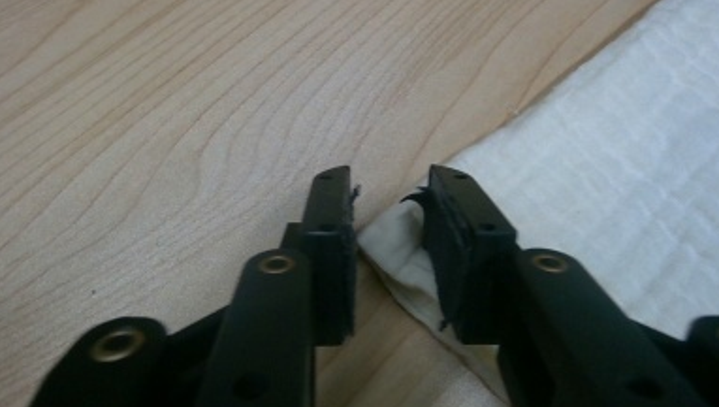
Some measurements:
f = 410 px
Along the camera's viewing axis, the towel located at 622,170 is 0.121 metres out.
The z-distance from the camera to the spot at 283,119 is 0.121 metres.
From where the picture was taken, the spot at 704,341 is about 0.058 metres away.
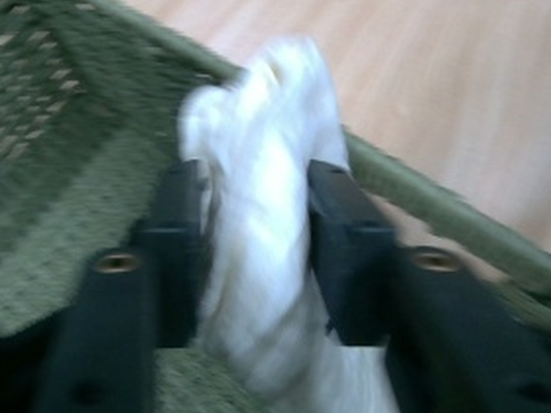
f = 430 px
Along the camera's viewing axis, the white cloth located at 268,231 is 0.092 metres out.
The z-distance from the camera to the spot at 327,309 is 0.089 metres.
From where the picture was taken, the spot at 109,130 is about 0.250 metres away.
